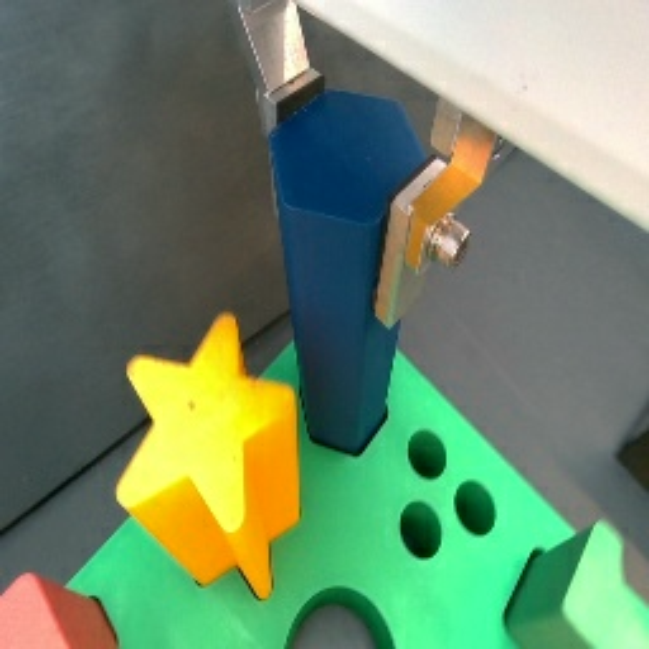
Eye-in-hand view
the spot at pixel [389, 612] to the spot at pixel [297, 117] depth separation: 4.3 cm
the spot at pixel [480, 292] to the spot at pixel [335, 264] depth separation: 21.0 cm
the spot at pixel [417, 84] to the spot at pixel [285, 627] depth separation: 16.8 cm
depth at the spot at pixel [84, 348]: 25.2 cm
the spot at pixel [480, 292] → the spot at pixel [297, 117] length: 24.6 cm
the spot at pixel [84, 348] to the spot at pixel [285, 627] straight line: 17.8 cm
range the spot at pixel [417, 84] to the spot at pixel [335, 264]: 27.9 cm
